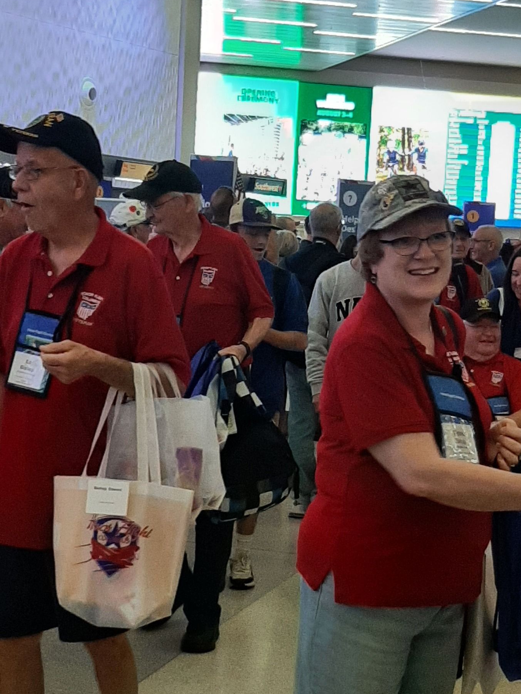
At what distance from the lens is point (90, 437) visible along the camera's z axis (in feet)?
7.79

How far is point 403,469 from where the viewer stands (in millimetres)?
1702

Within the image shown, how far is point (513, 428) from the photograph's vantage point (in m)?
1.83

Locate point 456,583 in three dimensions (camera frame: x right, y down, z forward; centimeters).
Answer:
(36, 44, 184)

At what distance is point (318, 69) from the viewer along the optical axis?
1949 cm

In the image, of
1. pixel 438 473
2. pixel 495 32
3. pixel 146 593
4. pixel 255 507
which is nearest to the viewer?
pixel 438 473

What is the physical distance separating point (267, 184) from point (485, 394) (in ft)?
19.2

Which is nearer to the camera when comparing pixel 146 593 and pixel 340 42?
pixel 146 593

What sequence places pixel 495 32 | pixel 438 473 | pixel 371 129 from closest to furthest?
pixel 438 473 < pixel 495 32 < pixel 371 129

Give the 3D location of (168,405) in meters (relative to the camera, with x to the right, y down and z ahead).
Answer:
(-0.22, 0.14, 2.40)

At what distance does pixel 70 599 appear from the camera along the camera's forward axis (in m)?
2.25

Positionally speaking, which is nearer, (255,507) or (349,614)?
(349,614)

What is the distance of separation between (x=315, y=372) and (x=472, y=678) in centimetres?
303

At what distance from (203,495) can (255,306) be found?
1.65 m

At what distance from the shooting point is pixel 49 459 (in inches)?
92.6

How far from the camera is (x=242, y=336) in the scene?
159 inches

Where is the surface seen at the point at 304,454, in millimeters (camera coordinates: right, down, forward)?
(253, 617, 5772)

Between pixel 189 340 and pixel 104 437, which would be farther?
pixel 189 340

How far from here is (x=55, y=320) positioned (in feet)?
7.76

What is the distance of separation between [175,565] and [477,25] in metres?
15.1

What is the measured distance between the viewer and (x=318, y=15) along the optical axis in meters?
14.2

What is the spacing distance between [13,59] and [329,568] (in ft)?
27.8

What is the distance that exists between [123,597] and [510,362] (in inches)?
95.4
